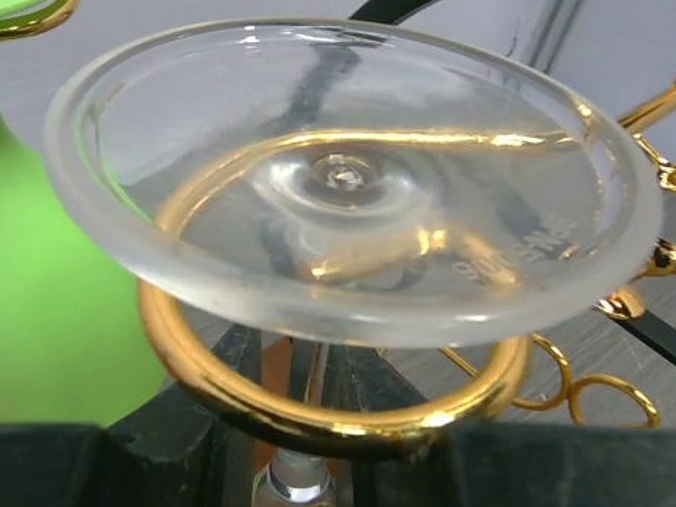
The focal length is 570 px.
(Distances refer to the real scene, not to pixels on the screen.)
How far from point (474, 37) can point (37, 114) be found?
45.9cm

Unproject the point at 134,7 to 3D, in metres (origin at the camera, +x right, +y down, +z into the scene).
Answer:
(-0.141, -0.170, 0.388)

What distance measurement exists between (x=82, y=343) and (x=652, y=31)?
2.196 ft

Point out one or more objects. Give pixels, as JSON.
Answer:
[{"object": "adjacent green glass", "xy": [18, 302]}, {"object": "wine glass", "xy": [345, 193]}]

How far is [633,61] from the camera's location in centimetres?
65.4

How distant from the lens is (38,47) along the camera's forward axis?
36.4cm

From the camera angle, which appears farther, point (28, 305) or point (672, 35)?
point (672, 35)

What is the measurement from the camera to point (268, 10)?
0.456 metres

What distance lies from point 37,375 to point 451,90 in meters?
0.148

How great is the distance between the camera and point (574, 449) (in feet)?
0.114

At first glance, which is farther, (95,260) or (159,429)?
(95,260)

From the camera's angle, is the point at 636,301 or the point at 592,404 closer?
the point at 636,301

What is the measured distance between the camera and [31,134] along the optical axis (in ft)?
1.303

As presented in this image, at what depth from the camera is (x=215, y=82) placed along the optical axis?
9.3 cm

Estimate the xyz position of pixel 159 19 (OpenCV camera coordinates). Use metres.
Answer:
(-0.128, -0.168, 0.403)

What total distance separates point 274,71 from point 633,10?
670 mm

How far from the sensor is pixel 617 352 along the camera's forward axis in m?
0.419

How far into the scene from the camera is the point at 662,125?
0.649 metres
